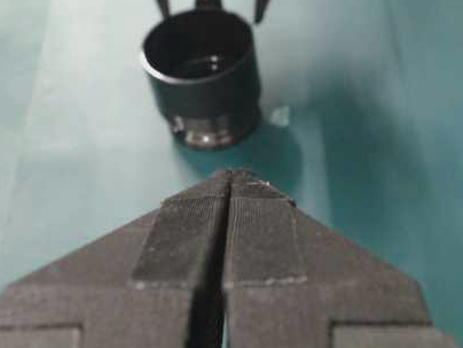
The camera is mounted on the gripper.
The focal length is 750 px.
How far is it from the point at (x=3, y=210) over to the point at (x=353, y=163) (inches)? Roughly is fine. 9
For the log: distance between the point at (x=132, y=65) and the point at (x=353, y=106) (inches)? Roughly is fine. 6
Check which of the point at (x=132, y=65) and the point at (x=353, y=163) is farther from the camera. point at (x=132, y=65)
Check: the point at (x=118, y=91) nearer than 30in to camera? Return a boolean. True
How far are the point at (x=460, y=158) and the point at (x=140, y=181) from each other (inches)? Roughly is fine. 8
